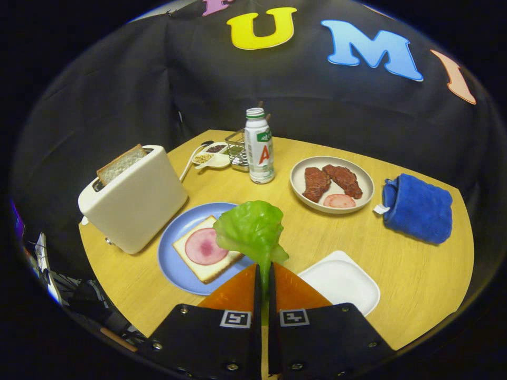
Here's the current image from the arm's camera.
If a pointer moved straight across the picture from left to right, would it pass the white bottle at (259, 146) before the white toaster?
no
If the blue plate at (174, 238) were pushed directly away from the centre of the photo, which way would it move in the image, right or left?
left
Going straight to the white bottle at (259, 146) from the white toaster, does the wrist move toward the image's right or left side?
right
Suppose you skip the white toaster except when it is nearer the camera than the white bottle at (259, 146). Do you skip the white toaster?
no
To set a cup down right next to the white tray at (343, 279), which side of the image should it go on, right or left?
right
